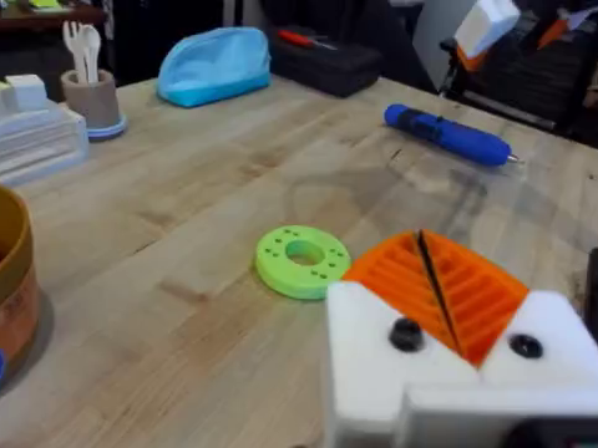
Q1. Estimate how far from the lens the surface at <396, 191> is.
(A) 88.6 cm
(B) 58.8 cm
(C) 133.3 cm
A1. B

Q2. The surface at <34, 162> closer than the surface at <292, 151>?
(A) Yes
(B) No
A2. A

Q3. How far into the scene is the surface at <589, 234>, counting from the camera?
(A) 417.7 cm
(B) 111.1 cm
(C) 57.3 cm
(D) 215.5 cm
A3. C

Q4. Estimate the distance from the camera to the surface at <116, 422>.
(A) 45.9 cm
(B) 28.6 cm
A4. B

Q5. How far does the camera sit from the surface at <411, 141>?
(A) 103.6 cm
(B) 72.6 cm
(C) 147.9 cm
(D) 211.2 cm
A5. B

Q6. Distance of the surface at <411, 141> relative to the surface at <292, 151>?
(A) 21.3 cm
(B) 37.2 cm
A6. A

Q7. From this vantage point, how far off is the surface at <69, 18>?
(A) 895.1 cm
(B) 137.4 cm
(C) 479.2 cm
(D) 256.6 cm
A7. B

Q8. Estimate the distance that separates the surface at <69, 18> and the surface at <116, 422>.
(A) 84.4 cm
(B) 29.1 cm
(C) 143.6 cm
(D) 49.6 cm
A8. C

